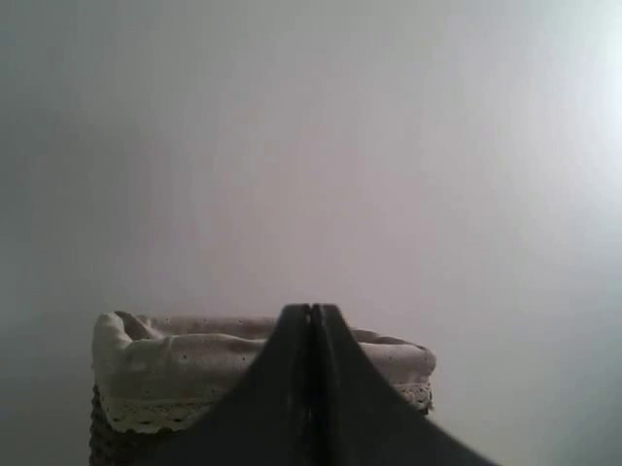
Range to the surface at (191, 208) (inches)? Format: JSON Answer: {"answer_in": 27.1}
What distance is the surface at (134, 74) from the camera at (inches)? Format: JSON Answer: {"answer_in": 25.6}
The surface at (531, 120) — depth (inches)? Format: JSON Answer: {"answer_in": 36.4}
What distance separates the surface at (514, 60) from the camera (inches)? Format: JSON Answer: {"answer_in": 35.5}
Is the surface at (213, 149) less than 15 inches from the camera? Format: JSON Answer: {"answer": false}
